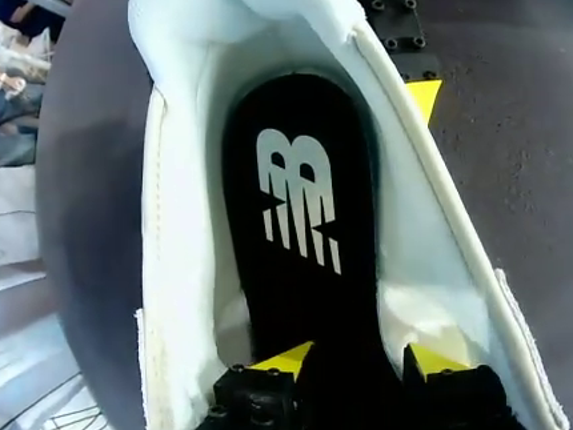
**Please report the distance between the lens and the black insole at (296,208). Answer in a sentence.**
I'd estimate 0.11 metres.

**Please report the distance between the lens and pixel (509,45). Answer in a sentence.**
I'd estimate 0.11 metres.

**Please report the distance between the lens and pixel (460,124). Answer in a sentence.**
I'd estimate 0.13 metres.

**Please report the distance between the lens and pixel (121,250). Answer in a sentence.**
I'd estimate 0.20 metres.

